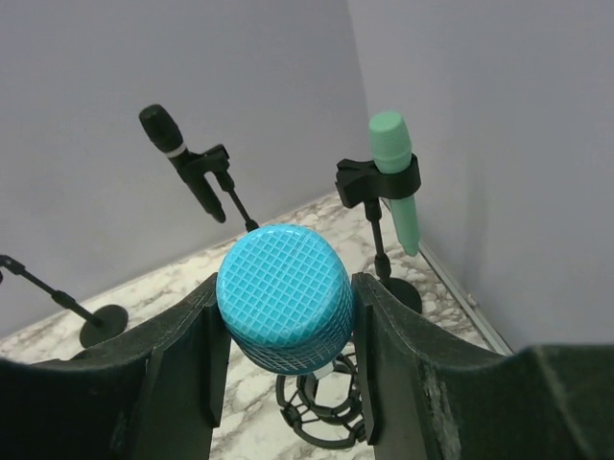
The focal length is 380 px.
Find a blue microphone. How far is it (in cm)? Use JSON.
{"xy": [282, 287], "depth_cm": 10.4}
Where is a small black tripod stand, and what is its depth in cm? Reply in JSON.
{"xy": [361, 184], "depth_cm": 45.1}
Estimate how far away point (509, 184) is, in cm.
44.2
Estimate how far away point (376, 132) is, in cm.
39.8
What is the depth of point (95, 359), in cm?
6.7
